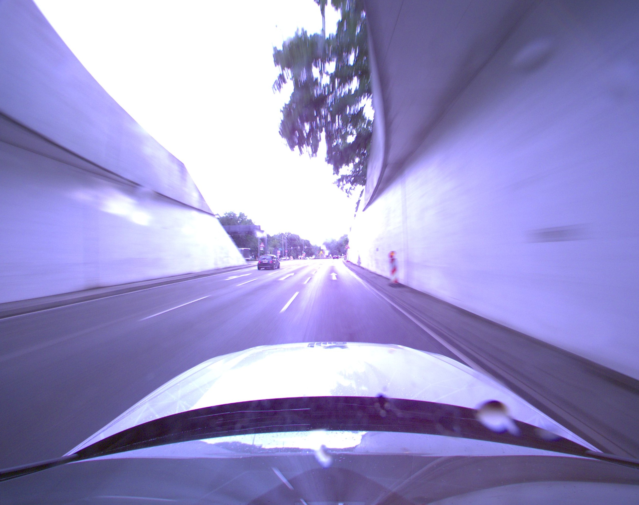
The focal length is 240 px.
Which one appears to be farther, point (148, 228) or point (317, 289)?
point (148, 228)

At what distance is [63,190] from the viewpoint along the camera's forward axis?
29.1 feet

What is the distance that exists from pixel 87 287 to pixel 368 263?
16126mm

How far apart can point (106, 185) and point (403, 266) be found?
44.5ft

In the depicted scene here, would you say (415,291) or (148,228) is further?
(148,228)

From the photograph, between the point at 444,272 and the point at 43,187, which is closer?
the point at 444,272

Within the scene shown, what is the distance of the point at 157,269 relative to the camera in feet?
45.4

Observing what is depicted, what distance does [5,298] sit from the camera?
692 cm

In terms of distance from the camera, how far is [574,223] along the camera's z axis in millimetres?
3132

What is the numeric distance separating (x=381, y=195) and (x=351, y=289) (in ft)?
21.9

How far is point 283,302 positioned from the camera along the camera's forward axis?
725cm

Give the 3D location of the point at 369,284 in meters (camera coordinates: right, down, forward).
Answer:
(2.18, 1.58, 11.57)

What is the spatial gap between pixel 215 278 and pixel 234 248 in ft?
40.4

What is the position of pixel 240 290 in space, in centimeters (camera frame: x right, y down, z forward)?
(-331, 156, 953)

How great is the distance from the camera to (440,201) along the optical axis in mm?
6825

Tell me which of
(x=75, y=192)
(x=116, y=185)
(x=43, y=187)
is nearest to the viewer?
(x=43, y=187)

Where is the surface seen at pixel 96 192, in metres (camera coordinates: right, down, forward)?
(-9.65, -2.45, 10.15)

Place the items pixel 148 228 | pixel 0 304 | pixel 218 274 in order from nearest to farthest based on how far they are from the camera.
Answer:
pixel 0 304 < pixel 148 228 < pixel 218 274

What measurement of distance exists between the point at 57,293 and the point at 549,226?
1273 cm

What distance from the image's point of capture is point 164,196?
1455 centimetres

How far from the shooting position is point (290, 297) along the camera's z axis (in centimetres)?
810

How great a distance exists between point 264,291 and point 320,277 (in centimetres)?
595

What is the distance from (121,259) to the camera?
37.2 feet
